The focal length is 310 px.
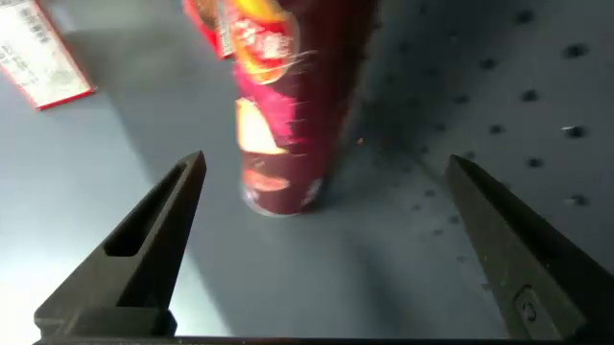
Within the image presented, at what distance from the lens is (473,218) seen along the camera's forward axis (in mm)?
102

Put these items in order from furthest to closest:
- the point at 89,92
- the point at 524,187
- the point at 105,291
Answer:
the point at 89,92 → the point at 524,187 → the point at 105,291

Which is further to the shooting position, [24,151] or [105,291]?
[24,151]

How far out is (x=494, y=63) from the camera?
0.558ft

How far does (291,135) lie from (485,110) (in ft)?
0.390

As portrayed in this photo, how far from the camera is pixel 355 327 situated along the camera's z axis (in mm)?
230

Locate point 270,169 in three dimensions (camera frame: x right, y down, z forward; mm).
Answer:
(-23, -2, 202)

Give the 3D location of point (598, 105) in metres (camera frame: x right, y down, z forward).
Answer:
(0.133, -0.030, 0.141)

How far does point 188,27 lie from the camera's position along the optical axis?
1.148 feet

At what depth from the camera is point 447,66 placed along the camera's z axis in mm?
194

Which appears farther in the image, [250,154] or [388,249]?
[388,249]

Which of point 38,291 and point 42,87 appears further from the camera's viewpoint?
point 42,87

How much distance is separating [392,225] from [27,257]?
0.279 meters

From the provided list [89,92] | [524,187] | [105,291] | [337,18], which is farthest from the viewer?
[89,92]

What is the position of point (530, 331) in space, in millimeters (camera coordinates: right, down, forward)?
(55, 39, 76)

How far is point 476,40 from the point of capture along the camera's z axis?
6.78 inches

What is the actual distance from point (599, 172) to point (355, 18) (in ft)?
0.469

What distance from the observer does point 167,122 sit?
0.948 feet

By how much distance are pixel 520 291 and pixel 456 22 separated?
0.505 ft

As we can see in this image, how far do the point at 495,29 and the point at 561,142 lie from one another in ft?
0.224

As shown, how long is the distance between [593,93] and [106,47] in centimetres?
39.2

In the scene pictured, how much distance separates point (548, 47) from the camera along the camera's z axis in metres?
0.147

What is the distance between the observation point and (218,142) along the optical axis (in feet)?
0.941
